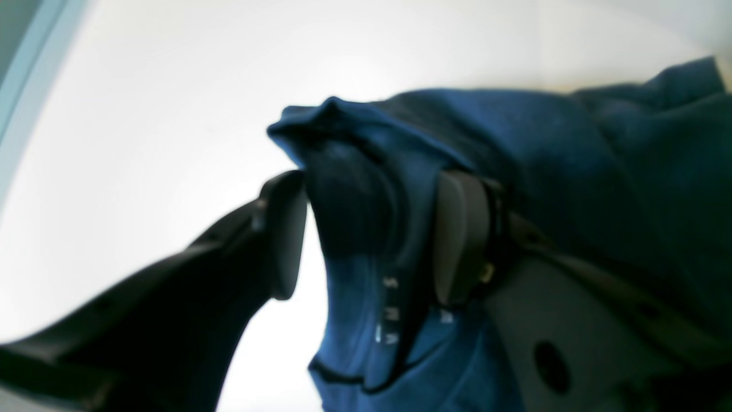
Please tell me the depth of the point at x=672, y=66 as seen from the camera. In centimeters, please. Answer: Depth: 16.4 centimeters.
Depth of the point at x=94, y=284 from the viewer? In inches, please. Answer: 10.3 inches from the camera.
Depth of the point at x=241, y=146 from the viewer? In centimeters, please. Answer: 23.7 centimeters.
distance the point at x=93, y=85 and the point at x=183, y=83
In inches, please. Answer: Just about 4.5 inches.
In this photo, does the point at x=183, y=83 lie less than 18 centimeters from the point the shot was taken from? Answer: No.
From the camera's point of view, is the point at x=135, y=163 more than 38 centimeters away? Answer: No.
